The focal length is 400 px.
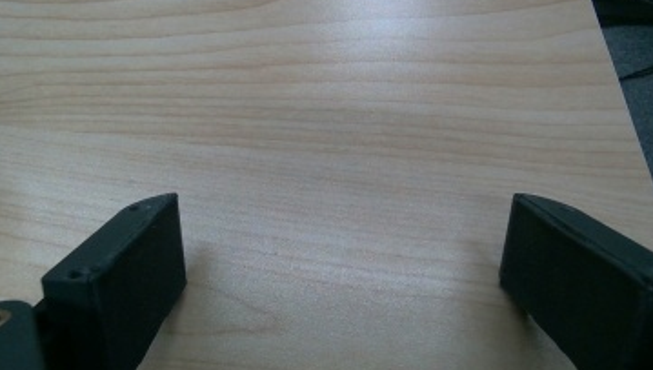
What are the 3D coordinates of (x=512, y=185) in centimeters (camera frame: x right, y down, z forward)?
(5.3, 0.0, 11.6)

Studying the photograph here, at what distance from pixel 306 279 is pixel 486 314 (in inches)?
1.76

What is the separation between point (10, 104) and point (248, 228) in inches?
3.63

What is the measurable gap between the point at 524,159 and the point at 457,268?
0.139 feet

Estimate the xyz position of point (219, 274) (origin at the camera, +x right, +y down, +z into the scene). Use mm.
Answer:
(-27, 23, 100)

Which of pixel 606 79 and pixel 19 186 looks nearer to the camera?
pixel 19 186

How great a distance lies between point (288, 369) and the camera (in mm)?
89

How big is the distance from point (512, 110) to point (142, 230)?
0.376 ft

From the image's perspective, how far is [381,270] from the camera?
102 mm

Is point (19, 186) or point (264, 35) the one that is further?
point (264, 35)

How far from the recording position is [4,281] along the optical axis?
97 mm

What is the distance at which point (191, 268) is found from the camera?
0.100m

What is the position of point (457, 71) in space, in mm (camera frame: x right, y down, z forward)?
(45, -38, 137)

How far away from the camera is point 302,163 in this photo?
0.383 ft

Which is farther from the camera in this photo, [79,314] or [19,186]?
[19,186]

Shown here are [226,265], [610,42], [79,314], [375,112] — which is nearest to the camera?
[79,314]

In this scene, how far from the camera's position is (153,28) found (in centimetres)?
14.3

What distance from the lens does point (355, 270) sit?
101 mm

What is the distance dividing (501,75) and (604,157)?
0.041 m

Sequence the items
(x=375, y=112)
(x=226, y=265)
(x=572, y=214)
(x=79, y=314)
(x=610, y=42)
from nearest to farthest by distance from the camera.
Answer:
(x=79, y=314), (x=572, y=214), (x=226, y=265), (x=375, y=112), (x=610, y=42)

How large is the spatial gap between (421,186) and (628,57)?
4.105 ft

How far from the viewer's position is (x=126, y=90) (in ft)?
0.422

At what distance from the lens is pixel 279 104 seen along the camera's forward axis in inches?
5.03
